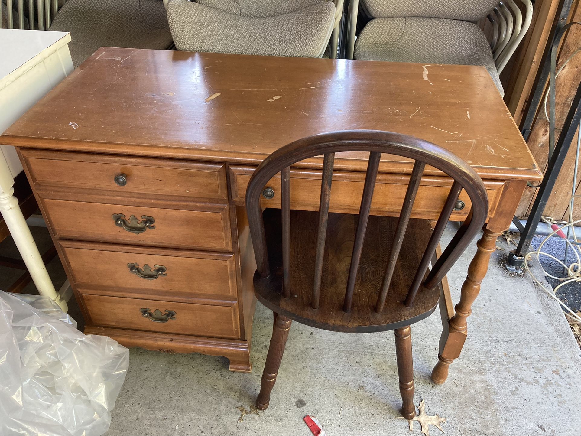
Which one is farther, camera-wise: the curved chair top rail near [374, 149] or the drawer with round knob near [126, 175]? the drawer with round knob
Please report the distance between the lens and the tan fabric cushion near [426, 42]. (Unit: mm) 1994 mm
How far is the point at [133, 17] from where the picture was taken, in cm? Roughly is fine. 229 cm
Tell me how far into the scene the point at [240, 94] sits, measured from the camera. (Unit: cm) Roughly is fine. 141 cm
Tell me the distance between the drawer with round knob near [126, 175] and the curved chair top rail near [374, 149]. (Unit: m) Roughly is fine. 0.54 m
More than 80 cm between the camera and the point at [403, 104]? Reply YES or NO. YES
